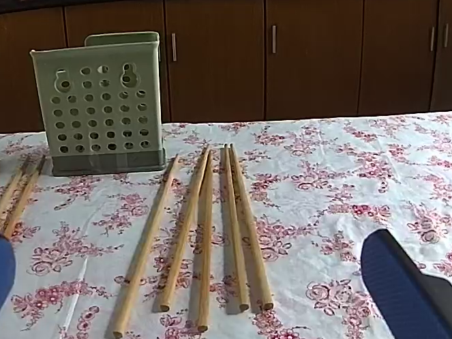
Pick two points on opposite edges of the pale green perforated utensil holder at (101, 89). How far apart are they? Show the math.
Actual size ≈ 12.6 cm
Edges: (40, 107), (160, 100)
Size in pixels = √((160 − 40)² + (107 − 100)²) = 120 px
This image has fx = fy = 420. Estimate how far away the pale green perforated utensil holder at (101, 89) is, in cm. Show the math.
Distance from the camera = focal length × actual size / size in pixels = 420 × 12.6 / 120 = 44.1 cm
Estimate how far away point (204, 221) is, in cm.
35.3
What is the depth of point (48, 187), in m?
0.43
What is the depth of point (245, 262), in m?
0.31
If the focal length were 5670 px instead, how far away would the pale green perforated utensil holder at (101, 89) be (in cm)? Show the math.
Distance from the camera = focal length × actual size / size in pixels = 5670 × 12.6 / 120 = 595.4 cm
